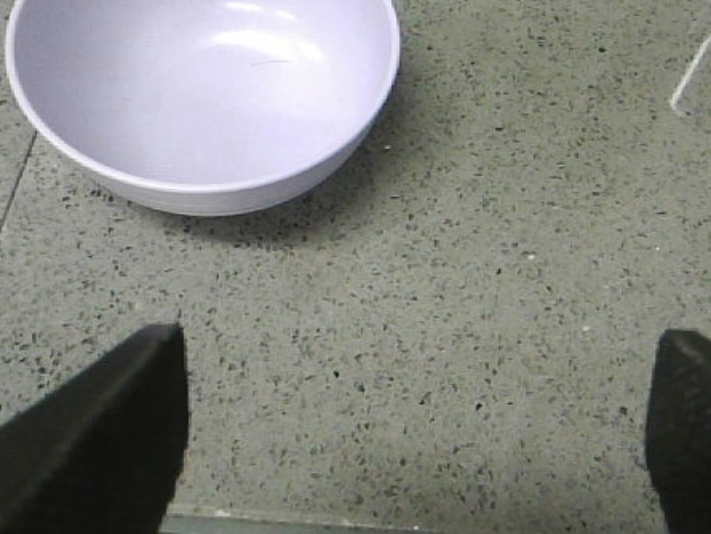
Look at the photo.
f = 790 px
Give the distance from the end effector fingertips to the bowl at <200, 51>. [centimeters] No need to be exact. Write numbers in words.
Twenty-four centimetres
